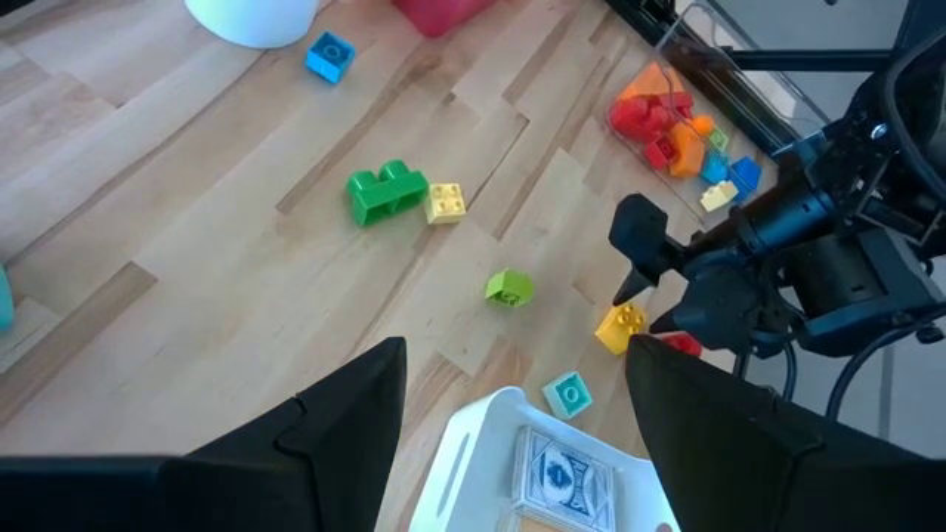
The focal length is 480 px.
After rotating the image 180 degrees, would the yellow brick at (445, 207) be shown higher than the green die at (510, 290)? no
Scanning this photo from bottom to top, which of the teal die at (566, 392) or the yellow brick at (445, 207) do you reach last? the yellow brick
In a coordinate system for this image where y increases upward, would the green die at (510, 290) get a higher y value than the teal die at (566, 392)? yes
